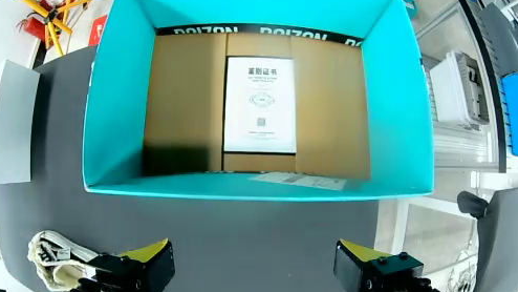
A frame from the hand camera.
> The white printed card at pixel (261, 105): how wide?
11.4 cm.
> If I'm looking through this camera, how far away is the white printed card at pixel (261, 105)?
34.8 cm.
